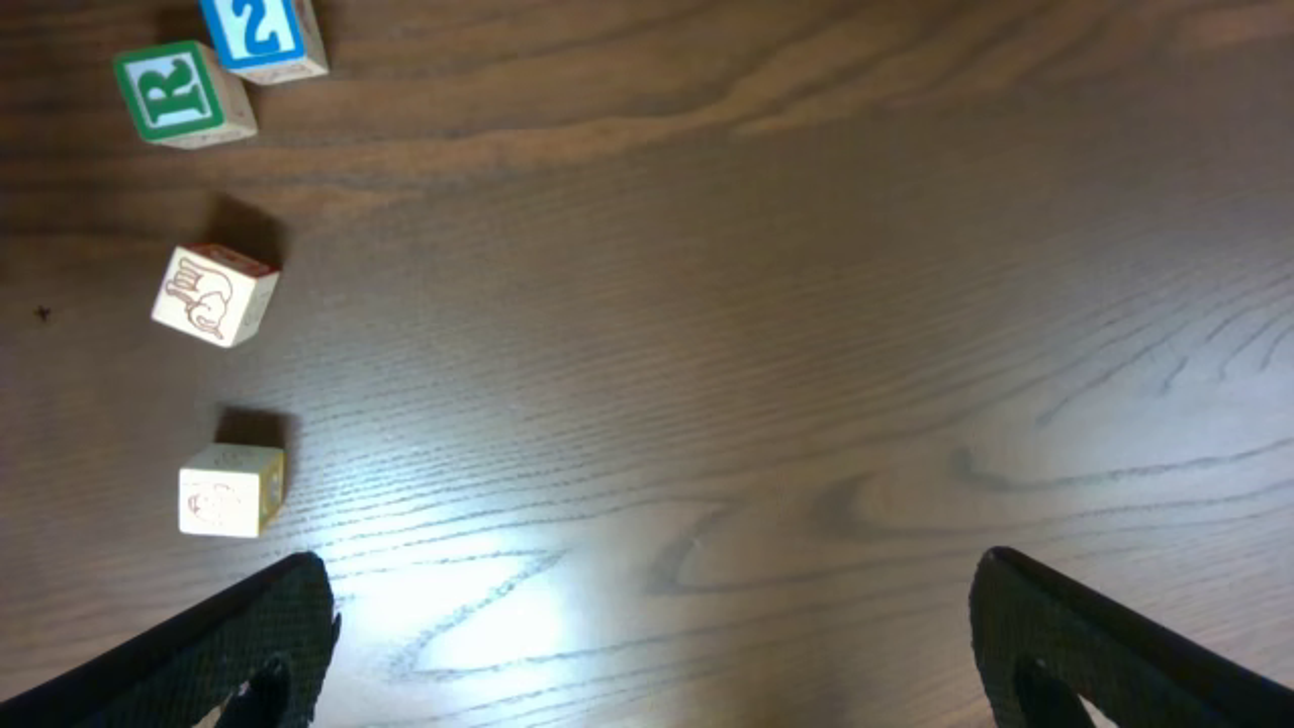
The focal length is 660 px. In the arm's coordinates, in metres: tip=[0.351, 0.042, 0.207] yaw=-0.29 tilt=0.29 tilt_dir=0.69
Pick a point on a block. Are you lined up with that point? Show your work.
Block: pixel (187, 100)
Where the gripper would land: (565, 349)
Gap right in the picture ≈ -0.136 m
Gap up in the picture ≈ 0.099 m
Picture right, in the arm's axes = (cos(yaw), sin(yaw)) = (cos(-0.29), sin(-0.29)) = (0.958, -0.286)
Picture up, in the arm's axes = (-sin(yaw), cos(yaw)) = (0.286, 0.958)
Move = gap right × picture right + gap up × picture up = -0.136 × (0.958, -0.286) + 0.099 × (0.286, 0.958) = (-0.102, 0.134) m
New position = tip + move = (0.351, 0.042) + (-0.102, 0.134) = (0.249, 0.176) m
Distance to move = √((-0.102)² + 0.134²) = 0.168 m
Lined up (within 0.02 m)? 0.168 ≥ 0.02, so no
